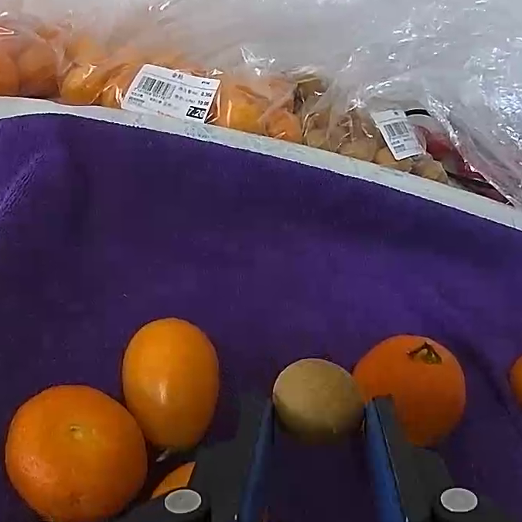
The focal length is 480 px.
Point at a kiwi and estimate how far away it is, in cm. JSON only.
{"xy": [318, 397], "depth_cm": 11.8}
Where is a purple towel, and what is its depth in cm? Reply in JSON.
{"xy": [187, 248], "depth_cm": 20.5}
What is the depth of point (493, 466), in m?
0.18
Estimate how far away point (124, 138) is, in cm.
20.0
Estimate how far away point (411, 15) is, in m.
0.32
